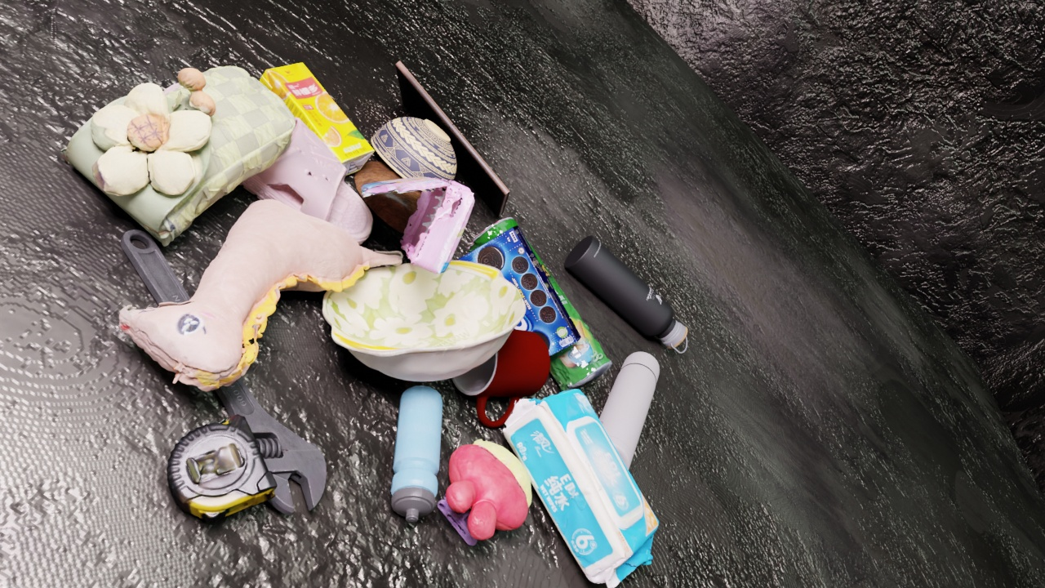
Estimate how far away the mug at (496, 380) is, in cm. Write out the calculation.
Edges: (476, 404), (548, 345)
Real span across the line of sight ≈ 9.9 cm
Apparent span = √((548 − 476)² + (404 − 345)²) = 93 px
Focal length ≈ 750 px
Depth = focal length × real span ÷ apparent span = 750 × 9.9 ÷ 93 = 79.8 cm
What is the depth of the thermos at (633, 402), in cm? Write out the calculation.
Edges: (652, 355), (619, 454)
Real span across the line of sight ≈ 13.1 cm
Apparent span = √((652 − 619)² + (454 − 355)²) = 104 px
Depth = focal length × real span ÷ apparent span = 750 × 13.1 ÷ 104 = 94.5 cm
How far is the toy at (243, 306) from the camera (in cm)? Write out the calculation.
Edges: (118, 322), (401, 256)
Real span across the line of sight ≈ 24.6 cm
Apparent span = √((401 − 118)² + (322 − 256)²) = 291 px
Depth = focal length × real span ÷ apparent span = 750 × 24.6 ÷ 291 = 63.4 cm
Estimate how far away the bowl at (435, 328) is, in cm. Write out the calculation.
Edges: (322, 314), (524, 304)
Real span across the line of sight ≈ 19.3 cm
Apparent span = √((524 − 322)² + (314 − 304)²) = 202 px
Depth = focal length × real span ÷ apparent span = 750 × 19.3 ÷ 202 = 71.7 cm
